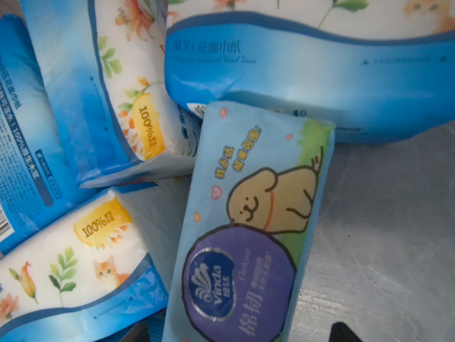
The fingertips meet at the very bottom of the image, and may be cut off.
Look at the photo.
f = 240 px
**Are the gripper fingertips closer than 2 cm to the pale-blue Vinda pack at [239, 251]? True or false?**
false

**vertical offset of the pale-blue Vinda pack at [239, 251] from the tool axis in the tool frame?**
3.0 cm up

